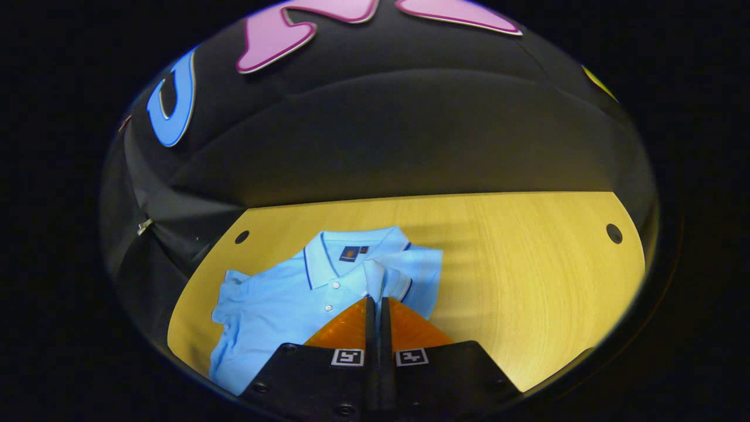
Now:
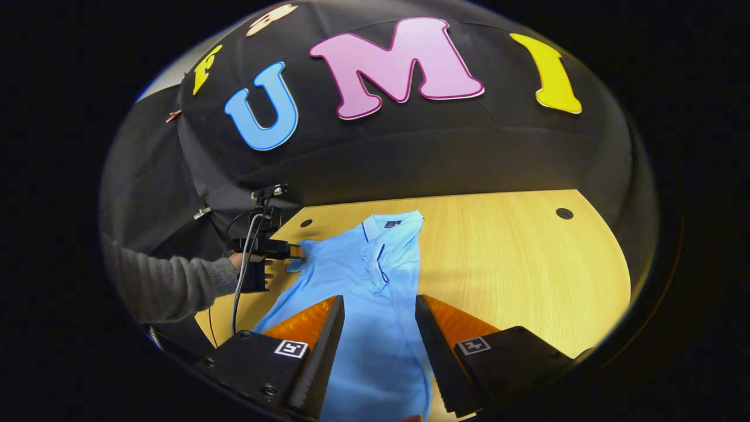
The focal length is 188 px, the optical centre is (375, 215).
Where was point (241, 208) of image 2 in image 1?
[179, 216]
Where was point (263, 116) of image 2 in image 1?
[167, 103]
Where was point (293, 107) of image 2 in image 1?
[194, 77]
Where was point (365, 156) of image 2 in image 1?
[293, 131]
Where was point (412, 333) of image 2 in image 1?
out of view
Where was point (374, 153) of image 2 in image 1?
[307, 124]
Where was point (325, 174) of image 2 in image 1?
[246, 168]
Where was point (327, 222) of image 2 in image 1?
[260, 239]
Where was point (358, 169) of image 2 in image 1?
[288, 156]
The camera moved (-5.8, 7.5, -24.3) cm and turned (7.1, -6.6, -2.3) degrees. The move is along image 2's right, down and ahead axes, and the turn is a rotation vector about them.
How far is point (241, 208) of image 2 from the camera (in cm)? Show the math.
Same point in image 1: (179, 216)
Lens distortion: too large to triangulate
Depth by eye ≈ 73.8 cm
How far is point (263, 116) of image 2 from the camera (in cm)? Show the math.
Same point in image 1: (167, 103)
Lens distortion: too large to triangulate
Depth by eye ≈ 42.6 cm
